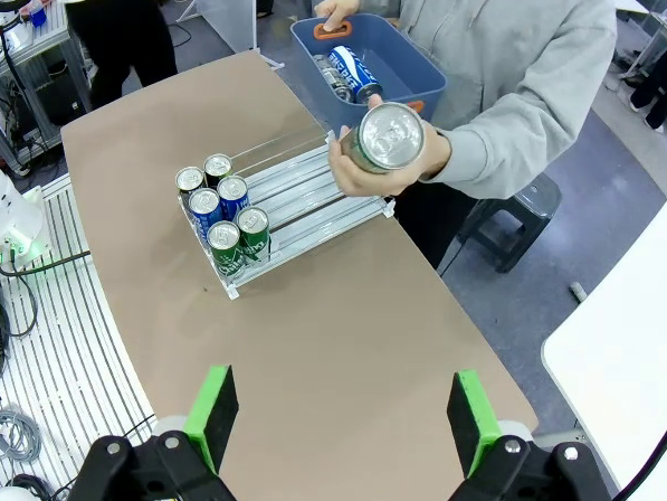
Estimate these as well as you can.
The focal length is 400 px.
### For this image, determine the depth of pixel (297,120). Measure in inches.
36.9 inches

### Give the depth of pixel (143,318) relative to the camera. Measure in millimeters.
683 millimeters

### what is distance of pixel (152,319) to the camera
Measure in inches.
27.0 inches

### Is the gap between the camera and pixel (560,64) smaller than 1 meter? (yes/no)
yes

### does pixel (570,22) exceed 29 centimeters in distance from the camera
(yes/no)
yes

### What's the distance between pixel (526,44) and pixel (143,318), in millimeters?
818 millimeters

